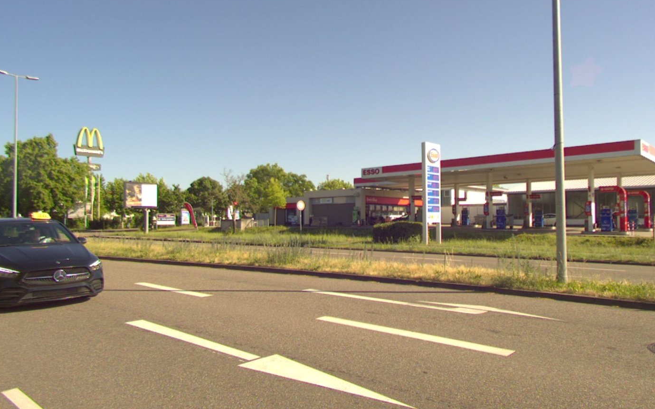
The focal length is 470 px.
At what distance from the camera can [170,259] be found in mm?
15788

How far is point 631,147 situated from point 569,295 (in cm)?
2653

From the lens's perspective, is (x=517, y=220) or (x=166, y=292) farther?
(x=517, y=220)

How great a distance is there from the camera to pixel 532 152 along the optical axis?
33.5 metres

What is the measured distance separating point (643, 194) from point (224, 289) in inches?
1605

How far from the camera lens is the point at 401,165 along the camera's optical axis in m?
41.6

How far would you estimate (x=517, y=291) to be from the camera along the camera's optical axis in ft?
27.7

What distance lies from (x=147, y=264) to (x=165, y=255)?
0.83 meters

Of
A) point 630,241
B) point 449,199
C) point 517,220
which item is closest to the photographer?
point 630,241

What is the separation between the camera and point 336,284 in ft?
34.2

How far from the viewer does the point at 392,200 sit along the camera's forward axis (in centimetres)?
5810

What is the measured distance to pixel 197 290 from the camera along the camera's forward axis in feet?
32.9

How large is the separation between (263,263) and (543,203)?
5037cm

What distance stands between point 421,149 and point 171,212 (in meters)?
48.2

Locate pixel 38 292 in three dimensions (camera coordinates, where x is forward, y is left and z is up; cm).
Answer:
(834, 490, -145)

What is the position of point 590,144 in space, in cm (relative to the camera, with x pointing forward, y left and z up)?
(3057, -1750, 388)

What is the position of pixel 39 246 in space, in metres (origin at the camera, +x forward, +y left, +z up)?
(9.17, 5.37, -0.77)

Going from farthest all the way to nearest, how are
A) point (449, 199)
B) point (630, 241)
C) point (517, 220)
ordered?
point (449, 199) > point (517, 220) > point (630, 241)

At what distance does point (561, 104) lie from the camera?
855cm

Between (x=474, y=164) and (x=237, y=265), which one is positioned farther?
(x=474, y=164)

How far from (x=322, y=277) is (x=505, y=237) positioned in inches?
923

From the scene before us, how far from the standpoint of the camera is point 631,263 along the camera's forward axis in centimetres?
1776

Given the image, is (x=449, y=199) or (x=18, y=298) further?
(x=449, y=199)
